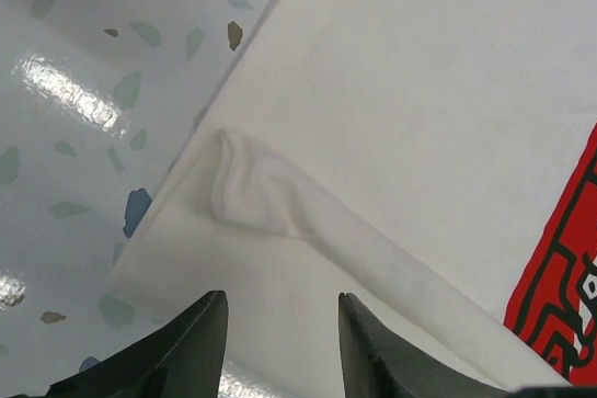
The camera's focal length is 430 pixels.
> Give me the depth of the red logo.
305 mm.
> how far left or right do the fingers have to go to be in line with the red logo
207 mm right.
